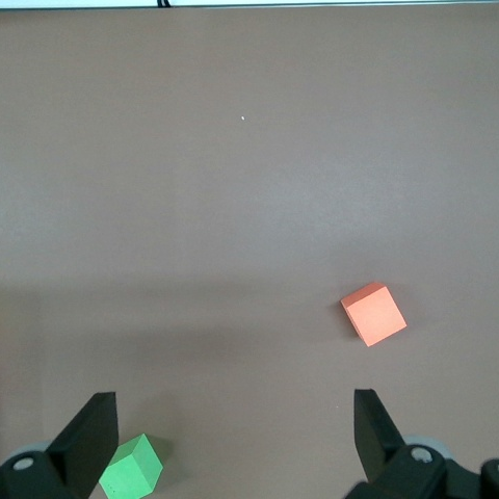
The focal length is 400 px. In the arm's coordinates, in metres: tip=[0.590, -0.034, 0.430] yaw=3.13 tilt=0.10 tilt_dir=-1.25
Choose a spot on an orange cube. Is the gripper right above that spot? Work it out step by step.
Orange cube: at (374, 314)
Where the gripper would land: (262, 285)
Gap right in the image ≈ 0.150 m
Gap up in the image ≈ -0.035 m
Image right, in the arm's axes = (cos(yaw), sin(yaw)) = (cos(3.13), sin(3.13)) = (-1.000, 0.012)
Image up, in the arm's axes = (-sin(yaw), cos(yaw)) = (-0.012, -1.000)
Move = gap right × image right + gap up × image up = 0.150 × (-1.000, 0.012) + (-0.035) × (-0.012, -1.000) = (-0.150, 0.037) m
Goal = tip + move = (0.590, -0.034) + (-0.150, 0.037) = (0.440, 0.003) m
Length of the move = √((-0.150)² + 0.037²) = 0.154 m
Lined up (within 0.02 m)? 0.154 ≥ 0.02, so no
